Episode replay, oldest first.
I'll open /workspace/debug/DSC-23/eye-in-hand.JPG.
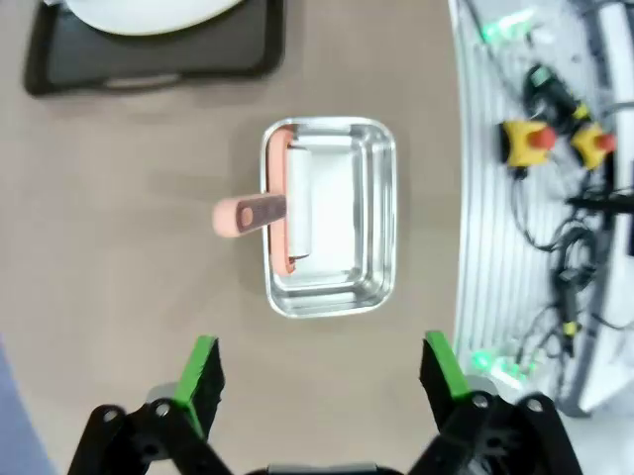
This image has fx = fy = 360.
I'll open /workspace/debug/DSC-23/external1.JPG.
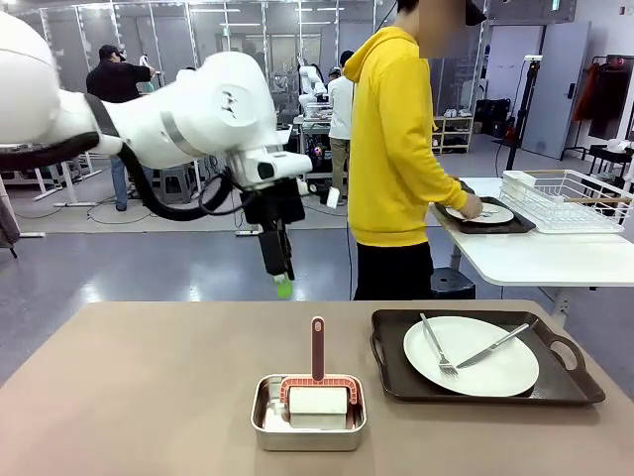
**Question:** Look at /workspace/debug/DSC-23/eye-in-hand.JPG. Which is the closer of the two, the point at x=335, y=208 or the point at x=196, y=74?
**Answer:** point at x=196, y=74

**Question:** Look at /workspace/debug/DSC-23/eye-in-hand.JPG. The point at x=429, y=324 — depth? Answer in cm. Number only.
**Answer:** 43.5

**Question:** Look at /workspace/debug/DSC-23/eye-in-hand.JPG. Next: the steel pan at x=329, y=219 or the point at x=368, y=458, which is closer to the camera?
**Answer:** steel pan at x=329, y=219

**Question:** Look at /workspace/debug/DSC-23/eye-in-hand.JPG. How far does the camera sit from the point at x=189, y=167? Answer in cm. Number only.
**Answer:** 34.4

